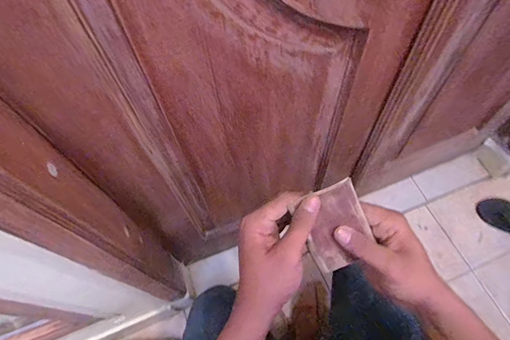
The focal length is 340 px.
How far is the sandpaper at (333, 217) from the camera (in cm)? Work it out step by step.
Edges: (320, 189), (350, 264)
Actual span ≈ 8.7 cm
Span in pixels = √((350 - 320)² + (264 - 189)²) = 81 px
Distance from the camera = focal length · actual span / span in pixels = 340 · 8.7 / 81 = 36.5 cm
